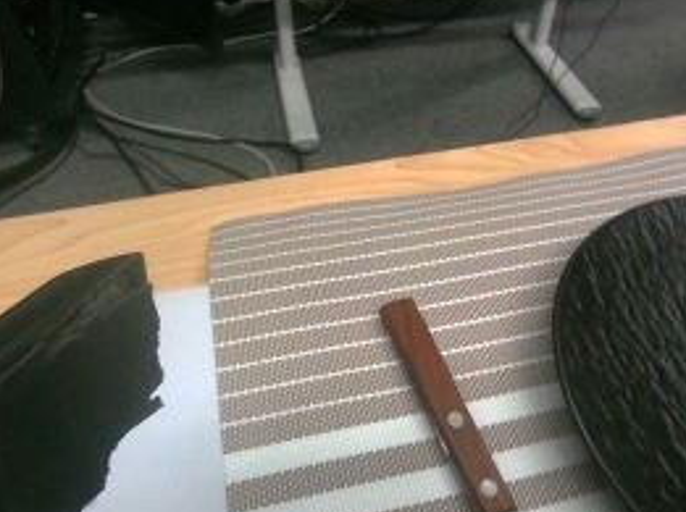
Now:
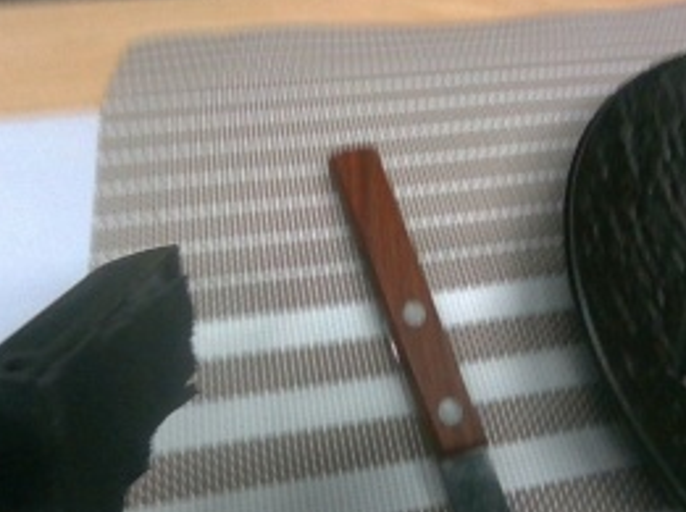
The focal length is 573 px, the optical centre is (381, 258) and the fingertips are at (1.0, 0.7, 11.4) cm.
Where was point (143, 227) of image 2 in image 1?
[252, 372]
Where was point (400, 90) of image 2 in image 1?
[423, 248]
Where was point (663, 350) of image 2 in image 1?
[633, 432]
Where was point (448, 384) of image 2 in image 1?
[485, 468]
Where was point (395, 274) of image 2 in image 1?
[438, 389]
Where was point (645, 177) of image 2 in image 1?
[609, 304]
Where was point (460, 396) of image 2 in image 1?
[495, 476]
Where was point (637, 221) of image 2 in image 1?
[606, 338]
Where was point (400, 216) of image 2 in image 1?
[436, 347]
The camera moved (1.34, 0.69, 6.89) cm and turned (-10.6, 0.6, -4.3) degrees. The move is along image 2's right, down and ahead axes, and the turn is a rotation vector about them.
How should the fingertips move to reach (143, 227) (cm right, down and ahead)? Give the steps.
In image 1: (252, 372)
Lens distortion: small
Corrected for the turn = (252, 372) rotated by (10.6, -0.6, 4.3) degrees = (244, 255)
Disparity in x = 244 − 143 = 101 px
Pixels from centre = 244 − 381 = -137 px
Depth = (focal length × move right − pixels from centre × move ahead) / disparity = (573 × 1.34 − (-137) × 6.89) / 101 = (767.82 − (-943.93)) / 101 = 1711.75 / 101 = 16.9 cm
Right of the camera = (x − centre x) × depth / focal length = (143 − 381) × 16.9 / 573 = -7.0 cm
Down from the camera = (y − centre y) × depth / focal length = (227 − 258) × 16.9 / 573 = -0.9 cm
Offset = (right, down, depth) − fingertips = (-7.0, -0.9, 16.9) − (1.0, 0.7, 11.4) = (-8.0, -1.6, 5.5) cm
Is that point where the fingertips would close? no
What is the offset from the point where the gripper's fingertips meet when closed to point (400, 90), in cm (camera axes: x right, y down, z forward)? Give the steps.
In image 1: (423, 248)
Lens distortion: small
Corrected for the turn = (423, 248) rotated by (10.6, -0.6, 4.3) degrees = (422, 144)
Disparity in y = 144 − 90 = 54 px
Pixels from centre = 144 − 258 = -114 px
Depth = (focal length × move down − pixels from centre × move ahead) / disparity = (573 × 0.69 − (-114) × 6.89) / 54 = (395.37 − (-785.46)) / 54 = 1180.83 / 54 = 21.9 cm
Right of the camera = (x − centre x) × depth / focal length = (400 − 381) × 21.9 / 573 = 0.7 cm
Down from the camera = (y − centre y) × depth / focal length = (90 − 258) × 21.9 / 573 = -6.4 cm
Offset = (right, down, depth) − fingertips = (0.7, -6.4, 21.9) − (1.0, 0.7, 11.4) = (-0.3, -7.1, 10.5) cm
Is that point where the fingertips would close? no
